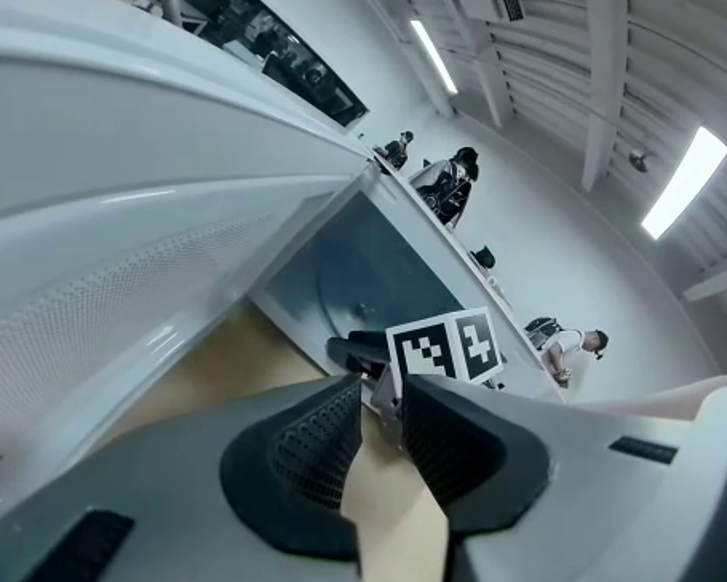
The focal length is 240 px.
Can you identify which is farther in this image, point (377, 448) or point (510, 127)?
point (510, 127)

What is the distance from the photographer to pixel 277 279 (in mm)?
335

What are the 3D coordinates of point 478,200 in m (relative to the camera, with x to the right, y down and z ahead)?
(1.593, -1.229, 2.969)

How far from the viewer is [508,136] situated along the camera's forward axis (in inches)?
107.41

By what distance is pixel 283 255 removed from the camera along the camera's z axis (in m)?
0.265

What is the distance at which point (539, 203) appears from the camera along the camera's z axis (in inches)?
96.20

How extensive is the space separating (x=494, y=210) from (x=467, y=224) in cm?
41.7

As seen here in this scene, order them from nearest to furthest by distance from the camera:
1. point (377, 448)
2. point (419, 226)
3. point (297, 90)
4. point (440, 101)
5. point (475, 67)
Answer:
point (419, 226) < point (377, 448) < point (297, 90) < point (475, 67) < point (440, 101)

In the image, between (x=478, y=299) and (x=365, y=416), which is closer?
(x=478, y=299)

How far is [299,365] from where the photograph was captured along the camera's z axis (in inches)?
13.25

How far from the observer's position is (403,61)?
2882 millimetres

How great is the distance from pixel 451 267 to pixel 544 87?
3267 mm

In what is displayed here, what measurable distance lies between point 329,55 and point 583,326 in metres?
4.984

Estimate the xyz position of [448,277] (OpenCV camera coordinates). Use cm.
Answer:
(9.0, -1.3, 24.8)

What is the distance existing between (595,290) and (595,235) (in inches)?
24.74

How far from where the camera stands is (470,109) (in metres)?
3.138

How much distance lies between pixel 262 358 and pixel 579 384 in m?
2.995

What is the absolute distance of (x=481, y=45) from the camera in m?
1.733

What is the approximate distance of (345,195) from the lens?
226 mm

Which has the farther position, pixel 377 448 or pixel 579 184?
pixel 579 184

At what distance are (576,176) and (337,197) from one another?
349.1cm

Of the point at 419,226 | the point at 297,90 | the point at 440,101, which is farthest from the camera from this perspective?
the point at 440,101

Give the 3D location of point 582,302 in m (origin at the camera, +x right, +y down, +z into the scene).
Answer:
(2.354, 0.206, 2.057)
